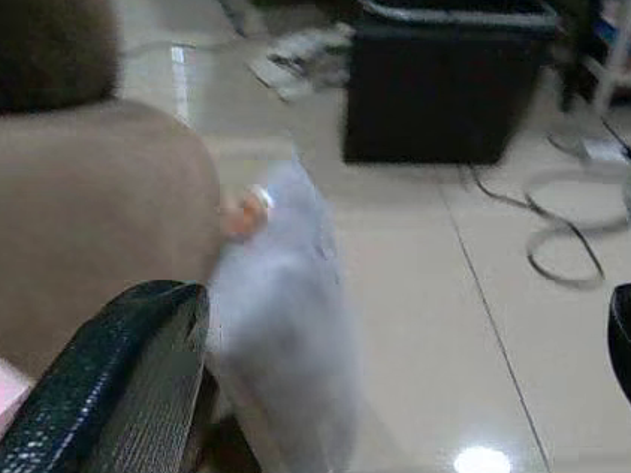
Q1. What's the z-distance of point <45, 466> from the camera in mm? Roughly is fine.
A1. 60

Q2. At what distance from the camera does point <168, 307> appear in mm? Roughly is fine.
A2. 87

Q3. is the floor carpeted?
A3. No, it's glossy tile.

Q4. What depth does the camera see the point at <281, 346> at in mm? Roughly is fine.
A4. 559

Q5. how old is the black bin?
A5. Can't tell from a photo.

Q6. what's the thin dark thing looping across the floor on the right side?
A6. It's a dark cable lying on the floor.

